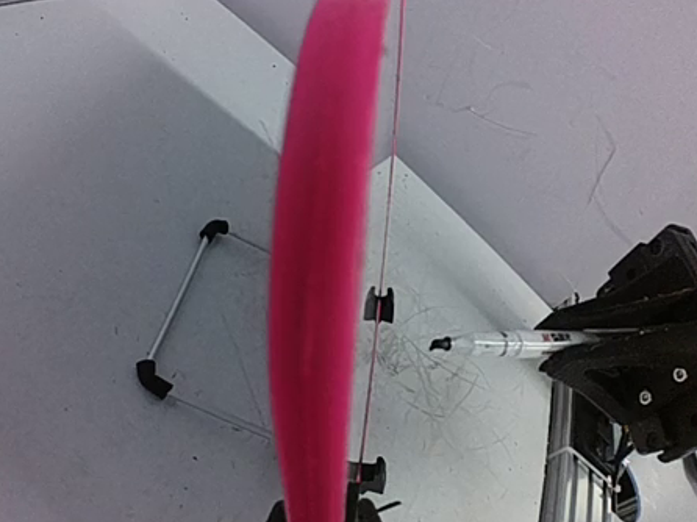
From the viewpoint of this photo, the spot at pixel <668, 493> is 62 centimetres away.
From the viewpoint of this photo, the spot at pixel <197, 119> is 48 centimetres away.
From the viewpoint of this photo, the spot at pixel <207, 222> is 40 centimetres away.
From the viewpoint of this photo, the spot at pixel <71, 0> is 47 centimetres away.
From the viewpoint of this photo, the spot at pixel <529, 0> is 59 centimetres away.
From the viewpoint of this photo, the spot at pixel <182, 197> is 40 centimetres away.
